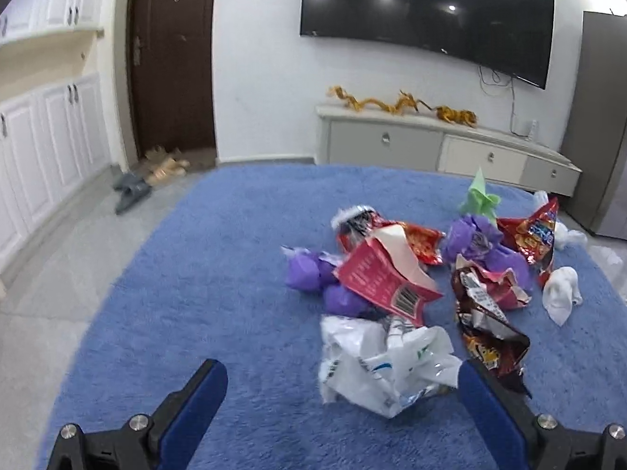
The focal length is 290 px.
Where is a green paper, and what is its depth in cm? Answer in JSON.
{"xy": [479, 196], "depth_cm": 28.3}
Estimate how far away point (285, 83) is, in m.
1.282
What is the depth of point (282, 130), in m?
1.470
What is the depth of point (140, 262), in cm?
24.1
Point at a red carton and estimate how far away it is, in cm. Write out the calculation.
Pixel: (385, 281)
Endpoints: (374, 305), (411, 247)
Apparent size = √((411 − 374)² + (305 − 247)²) = 69 px
Physical size ≈ 4.6 cm
Distance from the camera = focal length × physical size / apparent size = 290 × 4.6 / 69 = 19.3 cm
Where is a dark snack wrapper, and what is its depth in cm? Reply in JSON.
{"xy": [489, 332], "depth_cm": 16.3}
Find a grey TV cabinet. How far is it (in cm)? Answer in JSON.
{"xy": [442, 144], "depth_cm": 132.9}
